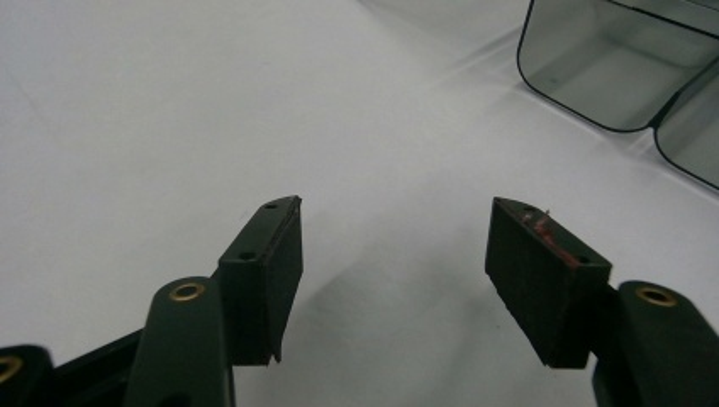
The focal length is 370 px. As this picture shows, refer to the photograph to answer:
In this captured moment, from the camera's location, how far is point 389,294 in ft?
0.37

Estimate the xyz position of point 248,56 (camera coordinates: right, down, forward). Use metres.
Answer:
(-0.057, -0.077, 0.192)

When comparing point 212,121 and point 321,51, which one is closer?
point 212,121

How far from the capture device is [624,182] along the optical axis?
0.13 m

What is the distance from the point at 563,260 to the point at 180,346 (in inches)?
2.61

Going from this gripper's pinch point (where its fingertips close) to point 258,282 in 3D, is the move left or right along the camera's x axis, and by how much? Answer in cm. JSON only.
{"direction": "left", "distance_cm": 2.9}

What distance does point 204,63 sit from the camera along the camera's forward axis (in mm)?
190

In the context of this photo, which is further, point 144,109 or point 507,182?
point 144,109

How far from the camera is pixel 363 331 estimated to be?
4.21 inches

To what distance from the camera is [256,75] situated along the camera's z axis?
181 millimetres

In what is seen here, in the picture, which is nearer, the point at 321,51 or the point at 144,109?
the point at 144,109

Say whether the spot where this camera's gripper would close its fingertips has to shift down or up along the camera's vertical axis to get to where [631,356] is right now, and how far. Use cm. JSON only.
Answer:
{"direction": "down", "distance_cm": 1.6}

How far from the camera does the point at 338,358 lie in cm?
10.3

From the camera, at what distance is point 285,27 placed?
0.677ft

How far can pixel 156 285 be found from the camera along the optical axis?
0.12m

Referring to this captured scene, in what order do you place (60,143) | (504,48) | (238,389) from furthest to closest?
(504,48) → (60,143) → (238,389)

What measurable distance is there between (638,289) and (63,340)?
0.15 meters

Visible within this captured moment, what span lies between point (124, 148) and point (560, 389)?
18.0cm

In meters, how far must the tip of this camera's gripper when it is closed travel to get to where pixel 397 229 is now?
0.01

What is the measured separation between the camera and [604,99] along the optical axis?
14.2 cm

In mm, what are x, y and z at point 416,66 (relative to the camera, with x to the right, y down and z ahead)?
(29, -67, 179)

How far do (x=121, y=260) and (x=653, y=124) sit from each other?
0.638 feet

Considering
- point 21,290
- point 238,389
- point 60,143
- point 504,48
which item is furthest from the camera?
point 504,48

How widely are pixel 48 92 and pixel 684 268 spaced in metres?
0.28

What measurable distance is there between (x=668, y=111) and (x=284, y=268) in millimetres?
138

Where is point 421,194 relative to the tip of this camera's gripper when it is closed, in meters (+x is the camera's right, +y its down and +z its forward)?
(0.013, -0.010, 0.022)

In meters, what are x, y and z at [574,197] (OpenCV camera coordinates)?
(0.077, -0.002, 0.131)
